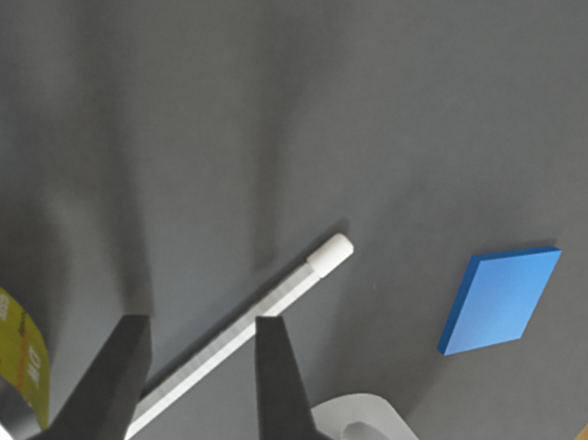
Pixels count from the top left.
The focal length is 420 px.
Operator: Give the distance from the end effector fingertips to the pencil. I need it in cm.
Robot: ~1.7 cm
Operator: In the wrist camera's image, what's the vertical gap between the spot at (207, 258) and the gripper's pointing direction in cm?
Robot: 2.0 cm up
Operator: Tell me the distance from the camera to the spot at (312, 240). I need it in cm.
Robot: ~13.5 cm
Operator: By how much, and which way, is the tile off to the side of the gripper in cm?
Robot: 11.8 cm right
